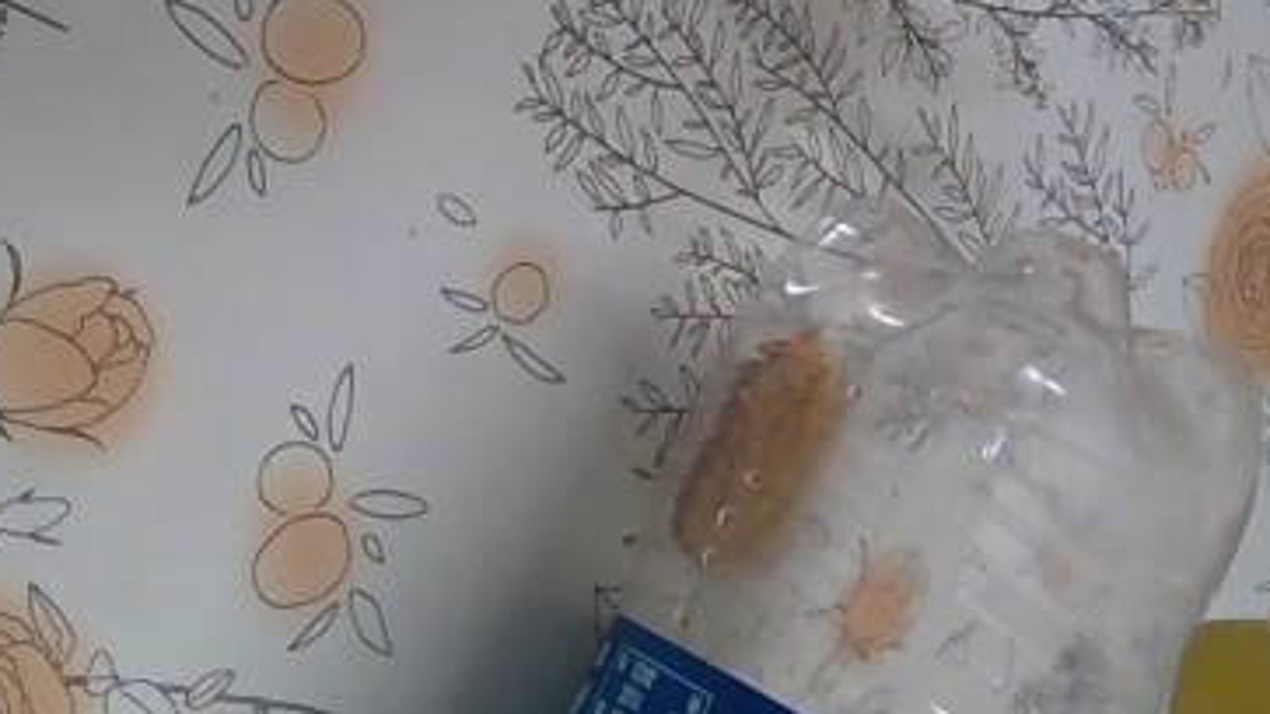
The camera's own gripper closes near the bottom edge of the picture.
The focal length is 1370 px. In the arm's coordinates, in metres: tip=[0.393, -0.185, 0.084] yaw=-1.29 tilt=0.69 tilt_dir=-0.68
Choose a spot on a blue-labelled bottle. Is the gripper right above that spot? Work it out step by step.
Blue-labelled bottle: at (939, 540)
Spot straight below the gripper: (145, 470)
Offset right in the picture ≈ 0.071 m
Offset up in the picture ≈ -0.009 m
Picture right, in the arm's axes = (cos(yaw), sin(yaw)) = (cos(-1.29), sin(-1.29)) = (0.277, -0.961)
Picture up, in the arm's axes = (-sin(yaw), cos(yaw)) = (0.961, 0.277)
Move = offset right × picture right + offset up × picture up = 0.071 × (0.277, -0.961) + (-0.009) × (0.961, 0.277) = (0.011, -0.071) m
Goal = tip + move = (0.393, -0.185) + (0.011, -0.071) = (0.404, -0.256) m
Distance to move = √(0.011² + (-0.071)²) = 0.072 m
Lined up (within 0.02 m)? 0.072 ≥ 0.02, so no
